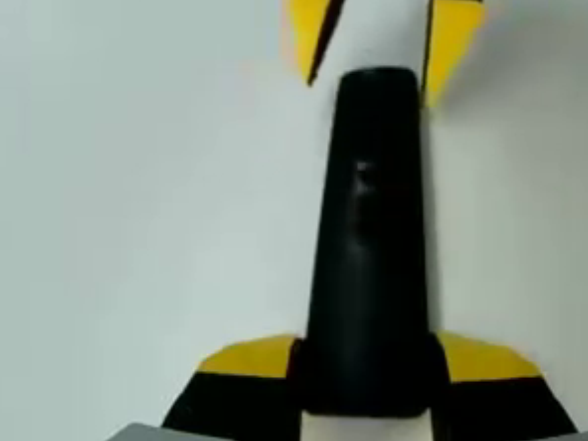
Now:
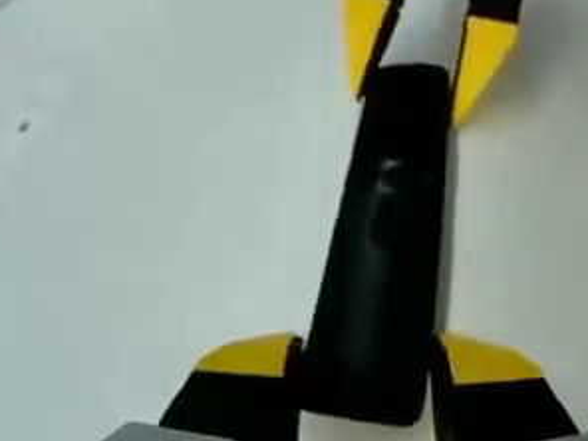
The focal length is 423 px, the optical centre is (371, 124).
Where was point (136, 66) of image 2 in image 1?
[13, 84]
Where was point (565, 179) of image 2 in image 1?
[247, 193]
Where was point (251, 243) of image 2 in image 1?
[26, 222]
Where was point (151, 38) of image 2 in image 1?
[31, 60]
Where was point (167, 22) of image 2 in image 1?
[46, 46]
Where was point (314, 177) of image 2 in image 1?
[74, 177]
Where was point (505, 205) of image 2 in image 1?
[184, 211]
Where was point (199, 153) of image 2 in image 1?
[22, 155]
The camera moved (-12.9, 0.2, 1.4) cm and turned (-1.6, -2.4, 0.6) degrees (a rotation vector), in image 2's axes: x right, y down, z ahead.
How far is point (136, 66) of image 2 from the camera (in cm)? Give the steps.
In image 1: (13, 84)
Lens distortion: too large to triangulate
Depth by eye: about 25.9 cm
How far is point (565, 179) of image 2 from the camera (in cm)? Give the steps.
In image 1: (247, 193)
Lens distortion: too large to triangulate
Depth by eye: about 16.7 cm
